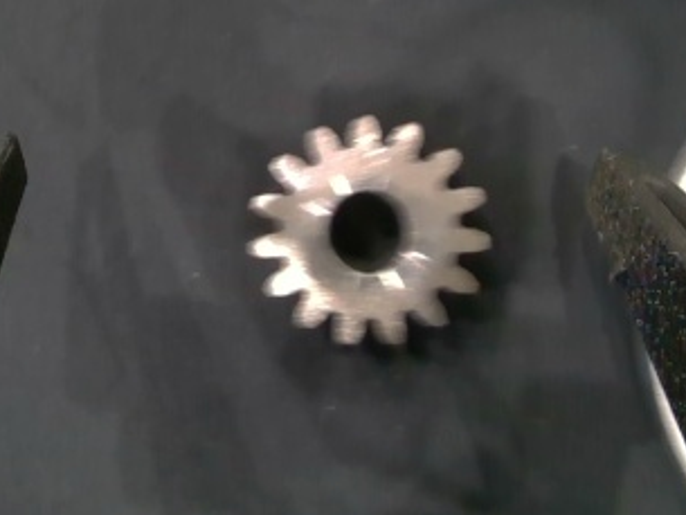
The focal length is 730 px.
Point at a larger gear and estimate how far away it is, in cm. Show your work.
Location: (367, 246)
Endpoints: (369, 118), (369, 329)
Size in the image = 329 - 118 = 211 px
True size ≈ 4.5 cm
Depth = focal length × true size / size in the image = 730 × 4.5 / 211 = 15.6 cm
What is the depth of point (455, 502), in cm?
16.2
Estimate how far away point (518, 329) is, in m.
0.158
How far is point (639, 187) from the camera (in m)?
0.109
